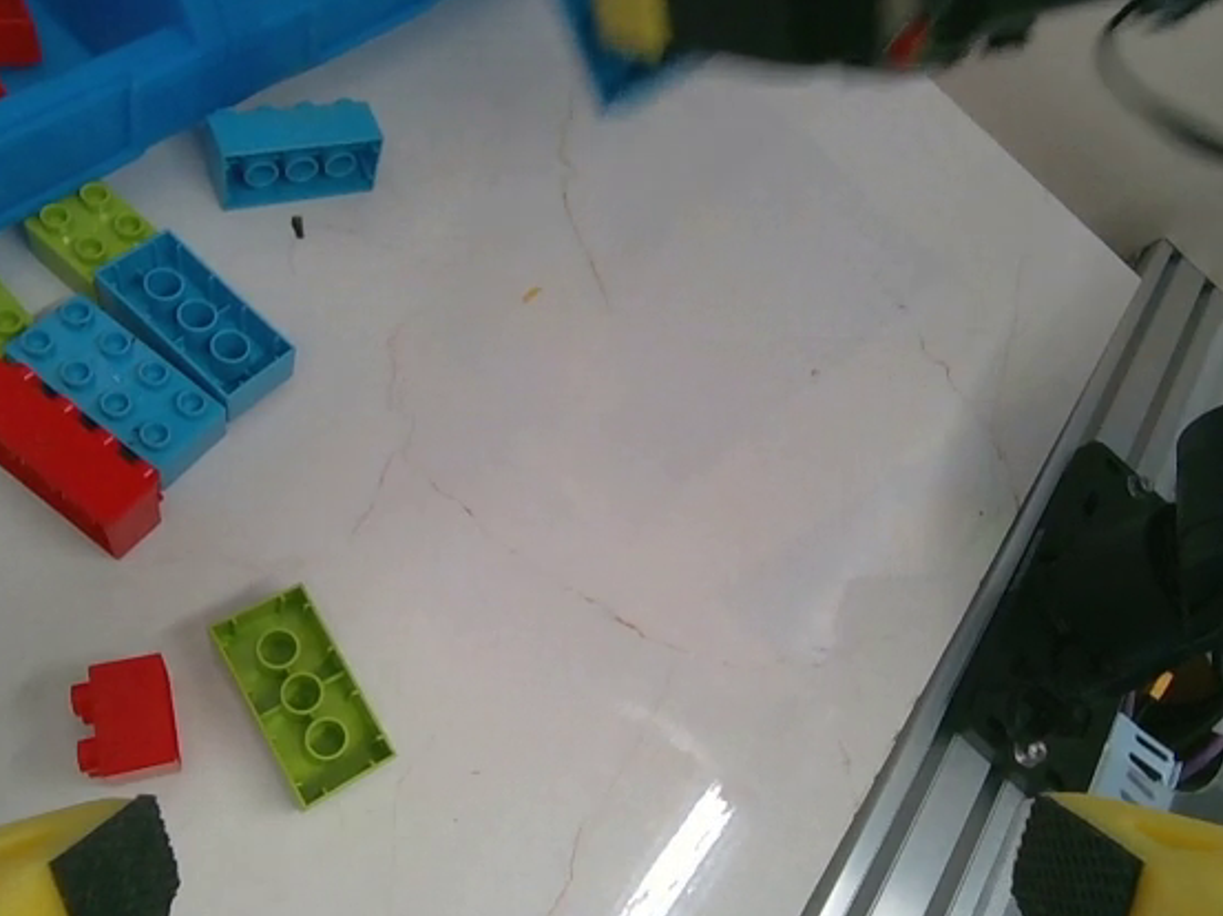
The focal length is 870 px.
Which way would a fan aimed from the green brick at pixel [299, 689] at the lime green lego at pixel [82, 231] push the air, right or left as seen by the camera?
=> left
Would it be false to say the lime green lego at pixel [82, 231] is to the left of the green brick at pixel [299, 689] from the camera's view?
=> no
